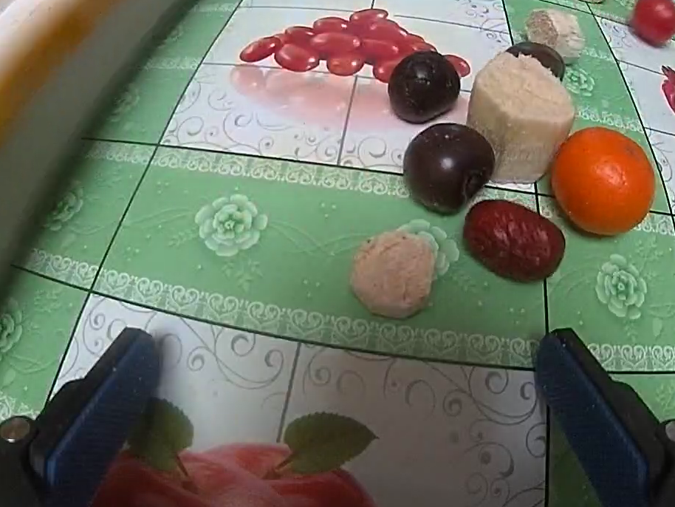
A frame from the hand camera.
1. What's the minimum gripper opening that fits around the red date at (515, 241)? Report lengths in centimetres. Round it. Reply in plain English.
Measured across, the red date at (515, 241) comes to 2 centimetres.
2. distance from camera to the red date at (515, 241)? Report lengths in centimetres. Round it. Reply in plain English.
From the lens, the red date at (515, 241) is about 12 centimetres away.
